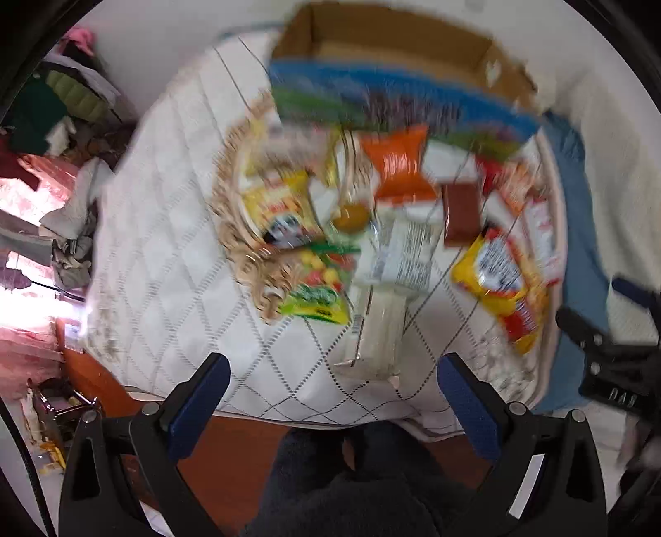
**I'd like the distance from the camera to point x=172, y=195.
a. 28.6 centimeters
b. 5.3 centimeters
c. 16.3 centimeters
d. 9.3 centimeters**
a

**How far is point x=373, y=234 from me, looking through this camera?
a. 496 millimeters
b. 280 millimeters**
b

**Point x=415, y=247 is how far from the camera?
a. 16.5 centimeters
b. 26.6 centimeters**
b

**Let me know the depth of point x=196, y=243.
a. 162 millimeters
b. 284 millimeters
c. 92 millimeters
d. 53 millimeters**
b

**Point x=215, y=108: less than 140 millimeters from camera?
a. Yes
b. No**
b

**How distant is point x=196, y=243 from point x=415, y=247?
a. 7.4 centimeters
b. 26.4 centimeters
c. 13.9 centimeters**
b

